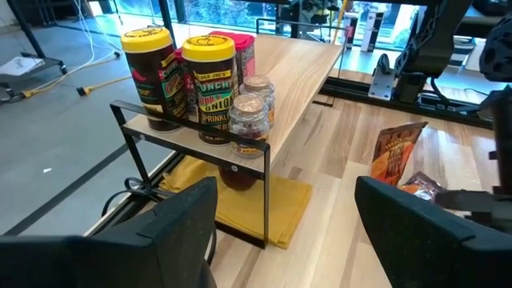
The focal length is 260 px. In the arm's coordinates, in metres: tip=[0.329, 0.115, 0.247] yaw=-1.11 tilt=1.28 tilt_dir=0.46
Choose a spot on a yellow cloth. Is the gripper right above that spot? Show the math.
Yellow cloth: at (279, 203)
Spot straight below the gripper: below the picture
Error right in the picture ≈ 0.020 m
Error up in the picture ≈ 0.194 m
Picture right, in the arm's axes = (cos(yaw), sin(yaw)) = (cos(-1.11), sin(-1.11)) = (0.445, -0.896)
Picture up, in the arm's axes = (-sin(yaw), cos(yaw)) = (0.896, 0.445)
Move = error right × picture right + error up × picture up = 0.020 × (0.445, -0.896) + 0.194 × (0.896, 0.445) = (0.183, 0.068) m
Target = tip + move = (0.329, 0.115) + (0.183, 0.068) = (0.512, 0.183) m
Distance to move = √(0.183² + 0.068²) = 0.195 m
Lined up (within 0.02 m)? 0.195 ≥ 0.02, so no
